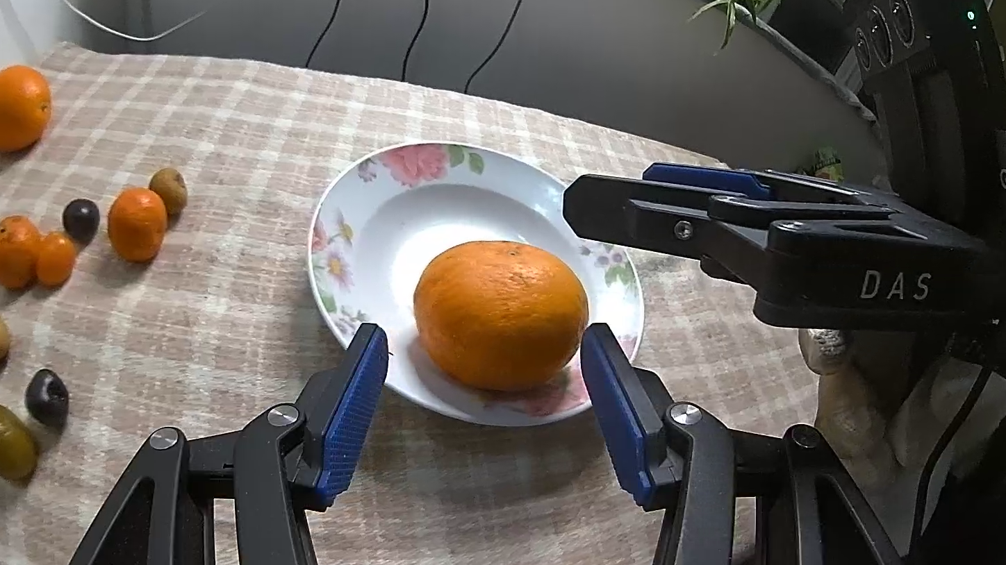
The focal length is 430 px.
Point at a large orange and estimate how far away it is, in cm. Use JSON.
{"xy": [502, 313], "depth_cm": 15.1}
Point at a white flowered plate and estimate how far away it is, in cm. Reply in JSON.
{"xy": [406, 203], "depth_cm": 24.5}
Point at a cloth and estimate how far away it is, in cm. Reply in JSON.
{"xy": [467, 542], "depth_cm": 14.0}
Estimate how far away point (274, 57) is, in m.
0.46
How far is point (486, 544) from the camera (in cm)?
14.1
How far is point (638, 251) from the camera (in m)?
0.31
